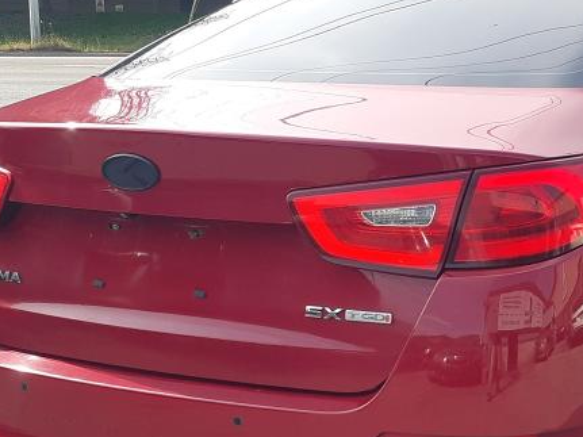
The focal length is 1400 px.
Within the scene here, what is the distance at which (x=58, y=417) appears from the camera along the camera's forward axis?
290cm

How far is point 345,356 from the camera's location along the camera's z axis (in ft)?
8.45

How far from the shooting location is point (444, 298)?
2.47 m

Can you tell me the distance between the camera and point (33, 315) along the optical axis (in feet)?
9.84

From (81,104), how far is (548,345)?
4.08ft

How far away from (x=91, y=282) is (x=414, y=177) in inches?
29.7

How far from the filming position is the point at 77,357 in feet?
9.60

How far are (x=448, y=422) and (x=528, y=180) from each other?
0.46 meters

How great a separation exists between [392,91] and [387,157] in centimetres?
42

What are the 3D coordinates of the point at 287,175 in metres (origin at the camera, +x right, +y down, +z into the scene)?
(-0.01, -0.08, 2.62)

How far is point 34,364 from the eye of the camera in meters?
2.97

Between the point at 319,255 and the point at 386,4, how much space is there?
3.67ft

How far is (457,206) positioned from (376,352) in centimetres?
30

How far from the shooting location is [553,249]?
247cm

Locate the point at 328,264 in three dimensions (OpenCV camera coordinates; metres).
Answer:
(0.07, 0.08, 2.59)

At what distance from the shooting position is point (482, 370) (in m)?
2.44

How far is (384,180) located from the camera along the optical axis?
2536mm

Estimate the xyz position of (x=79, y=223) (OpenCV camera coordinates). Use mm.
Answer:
(-424, 13, 2927)
